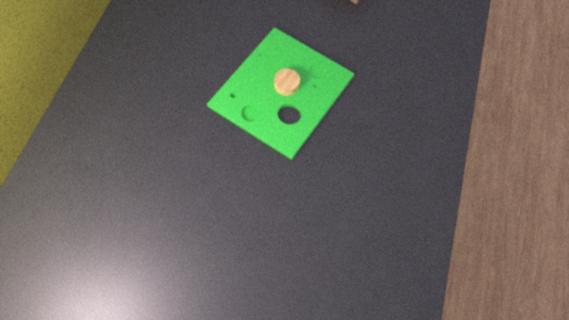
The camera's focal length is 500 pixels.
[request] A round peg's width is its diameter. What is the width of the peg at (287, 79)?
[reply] 46 millimetres
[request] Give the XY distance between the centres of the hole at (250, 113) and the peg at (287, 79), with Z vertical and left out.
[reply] 88 millimetres
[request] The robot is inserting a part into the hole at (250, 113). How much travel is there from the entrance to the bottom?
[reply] 8 millimetres
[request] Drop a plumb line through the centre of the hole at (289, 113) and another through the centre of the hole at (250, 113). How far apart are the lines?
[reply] 69 millimetres
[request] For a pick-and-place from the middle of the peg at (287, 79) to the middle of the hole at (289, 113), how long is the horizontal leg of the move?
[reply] 61 millimetres
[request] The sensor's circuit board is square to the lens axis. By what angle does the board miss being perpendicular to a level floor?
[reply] 65 degrees
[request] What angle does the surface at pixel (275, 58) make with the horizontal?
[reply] 0 degrees
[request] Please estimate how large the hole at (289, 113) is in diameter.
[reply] 43 millimetres
